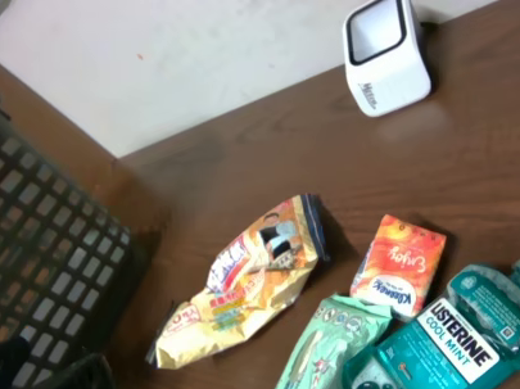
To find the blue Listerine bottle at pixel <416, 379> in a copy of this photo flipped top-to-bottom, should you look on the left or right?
right
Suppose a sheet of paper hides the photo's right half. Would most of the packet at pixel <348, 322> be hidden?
yes
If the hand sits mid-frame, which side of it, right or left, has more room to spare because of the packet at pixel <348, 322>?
left
